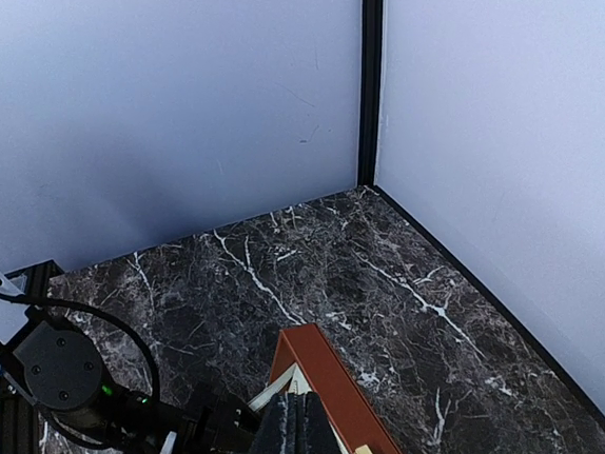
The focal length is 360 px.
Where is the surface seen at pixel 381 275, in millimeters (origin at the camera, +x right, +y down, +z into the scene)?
(129, 80, 582)

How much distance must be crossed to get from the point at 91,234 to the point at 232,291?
1.096 feet

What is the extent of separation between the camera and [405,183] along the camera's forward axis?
28.49 inches

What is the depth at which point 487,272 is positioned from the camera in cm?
55.8

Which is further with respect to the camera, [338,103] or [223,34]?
[338,103]

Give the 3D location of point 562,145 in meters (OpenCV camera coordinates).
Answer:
(0.329, -0.101, 0.367)

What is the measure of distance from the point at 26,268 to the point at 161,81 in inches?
18.84

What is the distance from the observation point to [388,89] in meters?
0.677

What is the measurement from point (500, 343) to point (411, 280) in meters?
0.179

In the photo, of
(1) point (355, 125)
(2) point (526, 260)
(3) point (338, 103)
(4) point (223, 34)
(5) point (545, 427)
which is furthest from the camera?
(1) point (355, 125)

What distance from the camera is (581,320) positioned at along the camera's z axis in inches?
15.23

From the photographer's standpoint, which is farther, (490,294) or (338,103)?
(338,103)

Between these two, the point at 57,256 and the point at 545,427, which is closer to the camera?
the point at 545,427

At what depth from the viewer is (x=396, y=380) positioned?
0.431 meters

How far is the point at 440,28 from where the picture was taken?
0.493 metres

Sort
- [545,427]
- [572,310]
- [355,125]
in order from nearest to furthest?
1. [545,427]
2. [572,310]
3. [355,125]

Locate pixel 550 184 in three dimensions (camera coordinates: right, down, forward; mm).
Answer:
(331, -55, 401)

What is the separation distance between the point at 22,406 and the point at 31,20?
1.924 feet

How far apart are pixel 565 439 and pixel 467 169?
0.437 m

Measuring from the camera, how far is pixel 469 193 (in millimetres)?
556

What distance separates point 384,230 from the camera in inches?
26.57

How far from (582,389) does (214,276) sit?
0.615m

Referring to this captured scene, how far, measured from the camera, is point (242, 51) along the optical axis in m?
0.576
